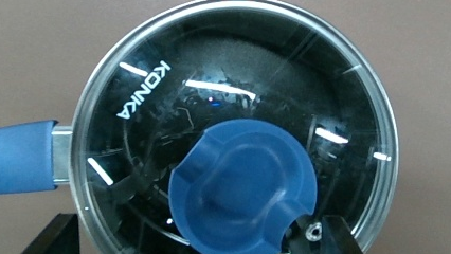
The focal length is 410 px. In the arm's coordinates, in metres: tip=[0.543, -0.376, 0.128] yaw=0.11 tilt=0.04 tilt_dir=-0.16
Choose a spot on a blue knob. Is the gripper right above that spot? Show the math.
Blue knob: pixel (244, 187)
Where the gripper would land: (202, 219)
Gap right in the image ~ 0.017 m
Gap up in the image ~ 0.011 m
Image right, in the arm's axes = (cos(yaw), sin(yaw)) = (cos(0.11), sin(0.11)) = (0.994, 0.110)
Image up, in the arm's axes = (-sin(yaw), cos(yaw)) = (-0.110, 0.994)
Move = gap right * image right + gap up * image up = 0.017 * (0.994, 0.110) + 0.011 * (-0.110, 0.994) = (0.016, 0.013) m
New position = tip + move = (0.543, -0.376) + (0.016, 0.013) = (0.559, -0.363) m
Length of the move = sqrt(0.016**2 + 0.013**2) = 0.021 m
Lined up (within 0.02 m)? 0.021 >= 0.02, so no
